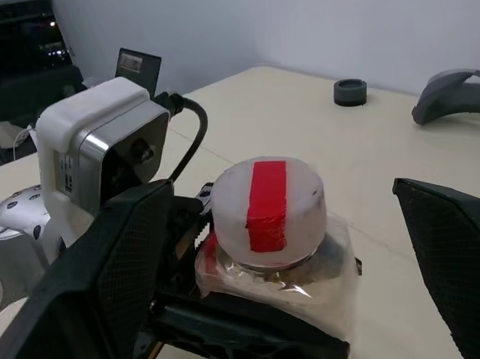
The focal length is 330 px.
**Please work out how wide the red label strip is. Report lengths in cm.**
1.0 cm

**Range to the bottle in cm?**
9.4 cm

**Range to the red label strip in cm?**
9.0 cm

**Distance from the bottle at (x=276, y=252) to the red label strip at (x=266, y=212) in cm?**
1.3 cm

